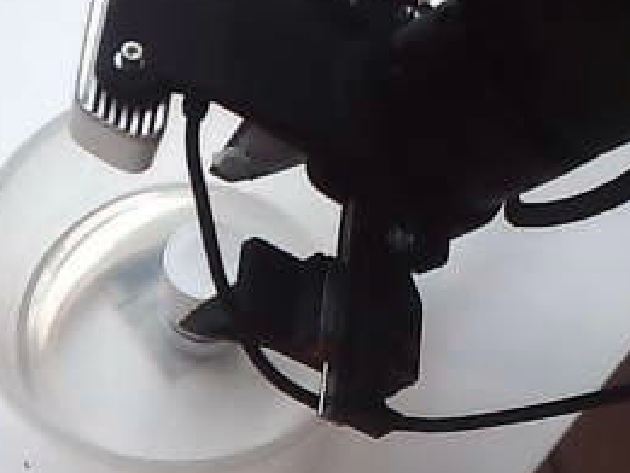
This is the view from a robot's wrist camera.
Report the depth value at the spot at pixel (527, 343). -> 19 inches.
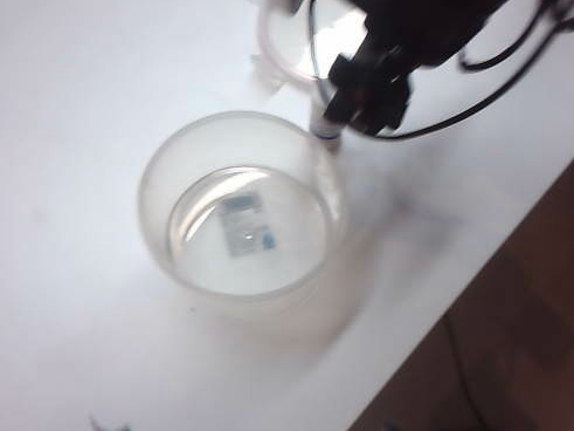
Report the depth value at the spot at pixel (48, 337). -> 17 inches.
